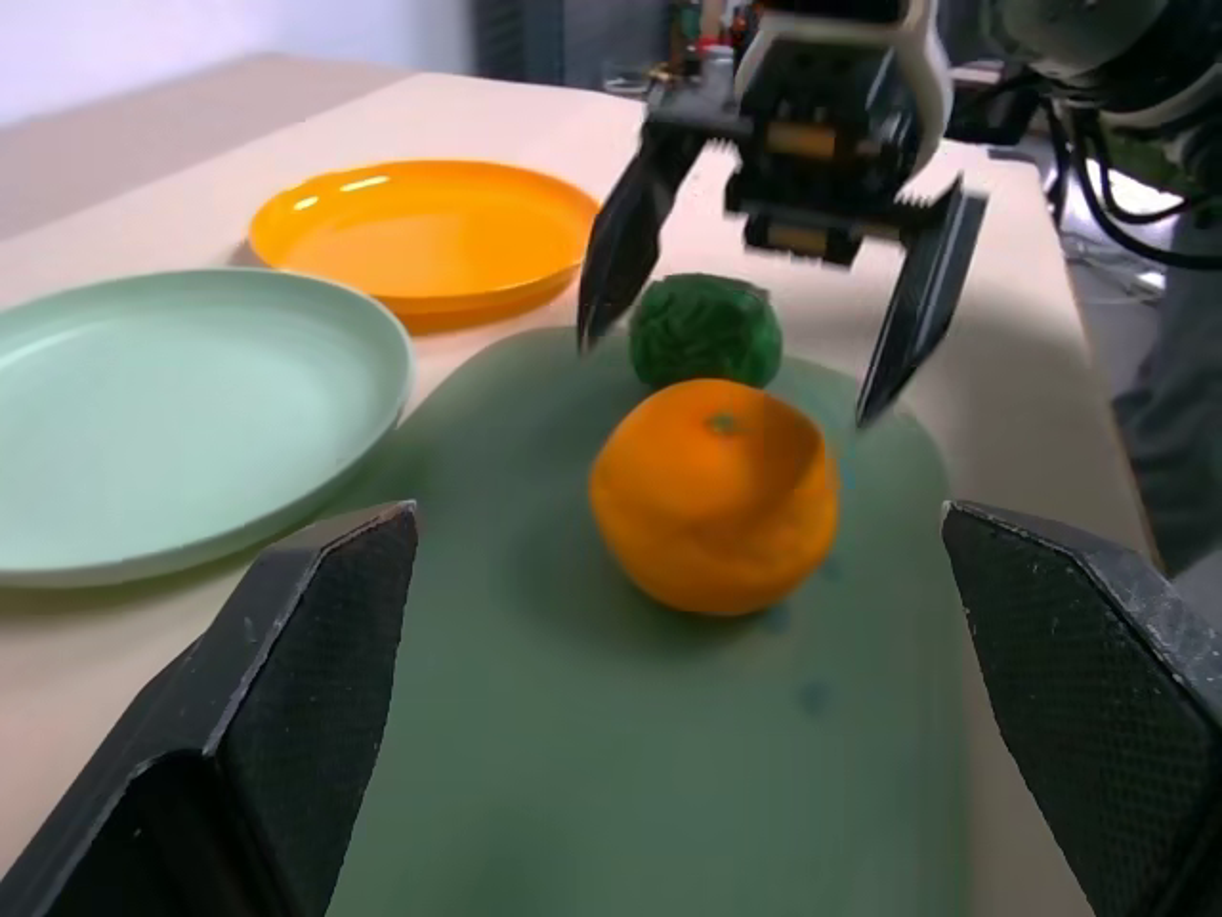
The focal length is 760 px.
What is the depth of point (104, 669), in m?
0.216
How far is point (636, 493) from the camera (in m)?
0.215
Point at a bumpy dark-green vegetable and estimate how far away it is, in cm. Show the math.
Location: (703, 331)
Edge pixels: (628, 332), (779, 329)
Span in the image = √((779 − 628)² + (332 − 329)²) = 151 px
Real span ≈ 6.1 cm
Depth = focal length × real span / span in the image = 760 × 6.1 / 151 = 30.7 cm
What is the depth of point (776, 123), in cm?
21.6
